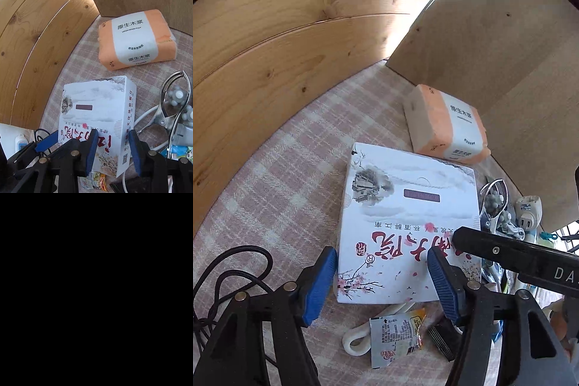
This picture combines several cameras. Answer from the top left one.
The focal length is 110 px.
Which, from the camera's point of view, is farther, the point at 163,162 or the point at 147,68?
the point at 147,68

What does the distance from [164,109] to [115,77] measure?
0.211 feet

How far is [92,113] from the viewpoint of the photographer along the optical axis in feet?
0.413

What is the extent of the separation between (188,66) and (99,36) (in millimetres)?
141

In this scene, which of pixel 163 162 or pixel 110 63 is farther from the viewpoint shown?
pixel 110 63

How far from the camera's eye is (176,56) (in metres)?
0.124

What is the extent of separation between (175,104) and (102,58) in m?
0.105

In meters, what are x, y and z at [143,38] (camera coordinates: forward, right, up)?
(0.111, 0.054, 0.072)

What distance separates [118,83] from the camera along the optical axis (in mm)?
112

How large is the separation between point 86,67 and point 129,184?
21.6 cm

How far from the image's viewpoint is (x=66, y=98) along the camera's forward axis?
0.527ft

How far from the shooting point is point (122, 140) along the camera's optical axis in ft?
0.334

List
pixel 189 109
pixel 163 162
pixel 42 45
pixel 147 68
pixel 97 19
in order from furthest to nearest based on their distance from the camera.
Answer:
pixel 97 19 > pixel 42 45 > pixel 147 68 > pixel 189 109 > pixel 163 162

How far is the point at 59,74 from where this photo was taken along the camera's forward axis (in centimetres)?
24.6

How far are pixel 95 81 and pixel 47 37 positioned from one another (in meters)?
0.159

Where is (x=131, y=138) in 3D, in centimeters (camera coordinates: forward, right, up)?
(9.6, 3.3, -4.0)

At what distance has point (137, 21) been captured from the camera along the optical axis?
11.7 cm

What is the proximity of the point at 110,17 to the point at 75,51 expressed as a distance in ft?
0.375

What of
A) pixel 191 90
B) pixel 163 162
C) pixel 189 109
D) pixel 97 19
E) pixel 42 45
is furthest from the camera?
pixel 97 19

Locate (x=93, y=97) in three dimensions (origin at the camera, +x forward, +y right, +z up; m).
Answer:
(0.129, -0.004, -0.001)

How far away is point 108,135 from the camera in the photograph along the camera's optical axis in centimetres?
10.9

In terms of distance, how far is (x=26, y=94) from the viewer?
0.700 feet
